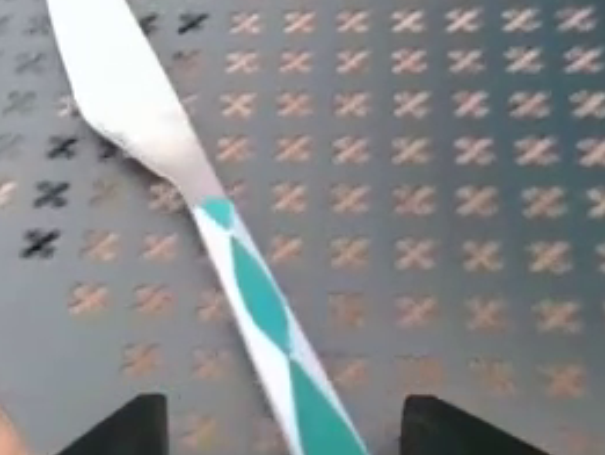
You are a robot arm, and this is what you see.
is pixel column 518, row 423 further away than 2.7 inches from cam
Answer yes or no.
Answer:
yes
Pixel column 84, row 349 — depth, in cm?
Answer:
12.2 centimetres
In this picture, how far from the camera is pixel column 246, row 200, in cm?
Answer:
13.7 centimetres
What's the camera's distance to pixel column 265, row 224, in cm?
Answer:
13.4 centimetres
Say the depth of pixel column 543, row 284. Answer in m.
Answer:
0.128 metres
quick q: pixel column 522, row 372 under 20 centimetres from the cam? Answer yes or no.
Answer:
yes
